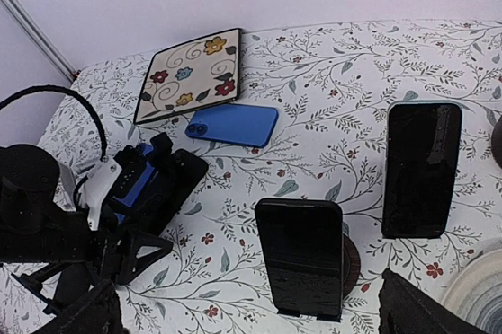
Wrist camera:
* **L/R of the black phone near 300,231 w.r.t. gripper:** Right.
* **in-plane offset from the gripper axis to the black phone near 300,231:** 1.7 inches right; 3.0 inches down.
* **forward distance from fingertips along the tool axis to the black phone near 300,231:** 4.7 inches.
